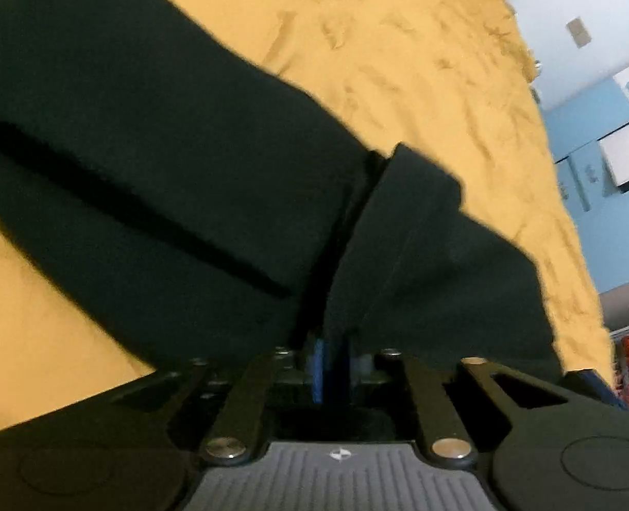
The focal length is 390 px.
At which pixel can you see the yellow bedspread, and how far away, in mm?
[338, 4], 376 mm

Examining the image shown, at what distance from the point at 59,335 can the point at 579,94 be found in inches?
91.16

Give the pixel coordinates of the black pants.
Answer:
(142, 148)

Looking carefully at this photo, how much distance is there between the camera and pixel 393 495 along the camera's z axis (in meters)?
0.052

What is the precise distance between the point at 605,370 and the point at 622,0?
1911 millimetres

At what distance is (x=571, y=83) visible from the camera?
159.8cm

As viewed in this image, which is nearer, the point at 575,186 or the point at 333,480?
the point at 333,480

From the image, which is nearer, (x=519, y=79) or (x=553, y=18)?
(x=519, y=79)

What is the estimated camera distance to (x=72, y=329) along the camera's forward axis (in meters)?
0.114

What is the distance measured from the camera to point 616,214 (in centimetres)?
122.7

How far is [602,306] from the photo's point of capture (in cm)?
123.5

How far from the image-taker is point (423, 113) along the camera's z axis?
373 mm

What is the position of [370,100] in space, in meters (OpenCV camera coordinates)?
(0.047, -0.134, 0.317)

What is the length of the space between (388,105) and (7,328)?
0.332 meters

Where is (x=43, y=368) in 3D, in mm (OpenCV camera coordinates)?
(-91, 38, 102)

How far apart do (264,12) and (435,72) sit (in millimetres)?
267

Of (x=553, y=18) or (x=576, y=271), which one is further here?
(x=553, y=18)

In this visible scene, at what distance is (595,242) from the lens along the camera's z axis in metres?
1.286

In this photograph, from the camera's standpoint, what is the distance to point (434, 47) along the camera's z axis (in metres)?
0.497
